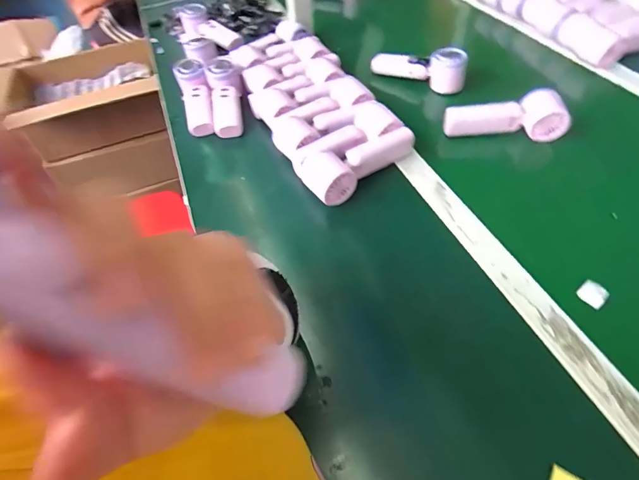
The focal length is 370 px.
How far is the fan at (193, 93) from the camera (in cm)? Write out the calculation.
Edge pixels: (185, 58), (205, 136)
Actual size ≈ 14.2 cm
Apparent size = √((205 − 185)² + (136 − 58)²) = 81 px
Depth = focal length × actual size / apparent size = 370 × 14.2 / 81 = 64.9 cm
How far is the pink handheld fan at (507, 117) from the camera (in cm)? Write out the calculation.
Edge pixels: (443, 116), (571, 116)
Actual size ≈ 19.0 cm
Apparent size = 571 − 443 = 128 px
Depth = focal length × actual size / apparent size = 370 × 19.0 / 128 = 54.9 cm
